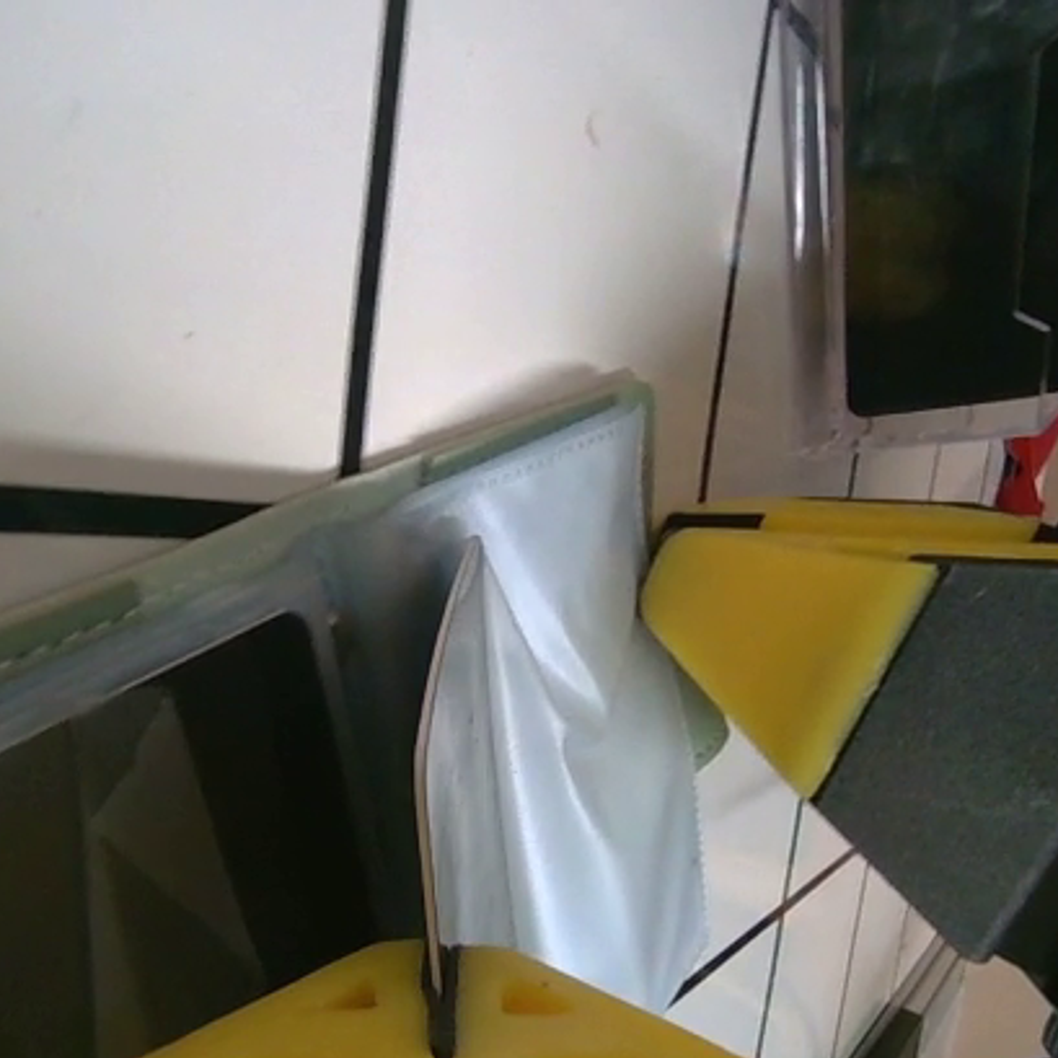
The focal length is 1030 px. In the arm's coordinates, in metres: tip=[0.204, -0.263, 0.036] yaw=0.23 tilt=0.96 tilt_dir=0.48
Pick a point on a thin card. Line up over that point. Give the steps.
Thin card: pixel (425, 777)
Spot straight below the gripper: (245, 913)
Error right in the picture ≈ 0.017 m
Error up in the picture ≈ 0.012 m
Picture right, in the arm's axes = (cos(yaw), sin(yaw)) = (cos(0.23), sin(0.23)) = (0.974, 0.228)
Picture up, in the arm's axes = (-sin(yaw), cos(yaw)) = (-0.228, 0.974)
Move = error right × picture right + error up × picture up = 0.017 × (0.974, 0.228) + 0.012 × (-0.228, 0.974) = (0.014, 0.016) m
Target = tip + move = (0.204, -0.263) + (0.014, 0.016) = (0.218, -0.247) m
Distance to move = √(0.014² + 0.016²) = 0.021 m
Lined up before the move (within 0.02 m)? 0.021 ≥ 0.02, so no
